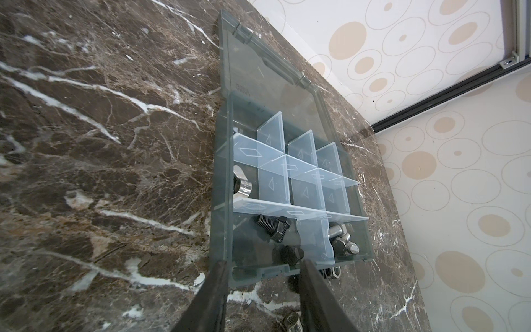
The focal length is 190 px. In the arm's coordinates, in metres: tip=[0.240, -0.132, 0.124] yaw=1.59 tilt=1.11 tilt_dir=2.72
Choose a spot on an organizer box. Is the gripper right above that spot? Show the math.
Organizer box: at (222, 184)
Spot straight below the gripper: (179, 272)
Offset right in the image ≈ 0.015 m
Offset up in the image ≈ 0.075 m
Image right, in the arm's axes = (cos(yaw), sin(yaw)) = (cos(1.59), sin(1.59)) = (-0.019, 1.000)
Image up, in the arm's axes = (-sin(yaw), cos(yaw)) = (-1.000, -0.019)
Move = offset right × image right + offset up × image up = 0.015 × (-0.019, 1.000) + 0.075 × (-1.000, -0.019) = (-0.075, 0.014) m
New position = tip + move = (0.240, -0.132) + (-0.075, 0.014) = (0.165, -0.118) m
Length of the move = √((-0.075)² + 0.014²) = 0.076 m
Lined up (within 0.02 m)? 0.076 ≥ 0.02, so no
